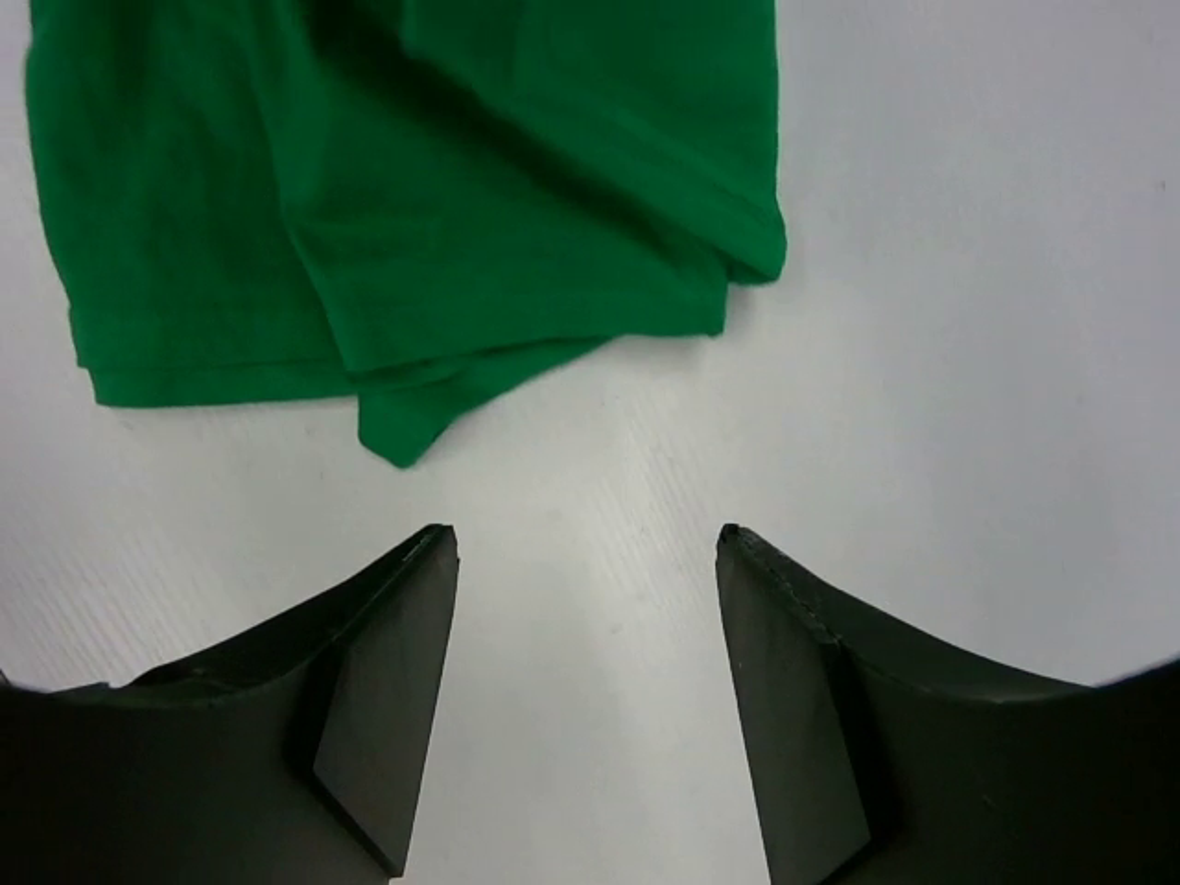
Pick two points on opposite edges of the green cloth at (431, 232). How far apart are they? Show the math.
Physical size ≈ 24.3 cm
Edges: (47, 232), (782, 232)
Apparent size = 782 − 47 = 735 px
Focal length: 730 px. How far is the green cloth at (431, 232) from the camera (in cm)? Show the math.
Depth = focal length × physical size ÷ apparent size = 730 × 24.3 ÷ 735 = 24.1 cm
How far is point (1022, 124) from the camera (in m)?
0.26
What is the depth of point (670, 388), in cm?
27.1
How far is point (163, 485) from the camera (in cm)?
26.3
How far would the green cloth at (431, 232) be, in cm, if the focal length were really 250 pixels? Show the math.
Depth = focal length × physical size ÷ apparent size = 250 × 24.3 ÷ 735 = 8.3 cm
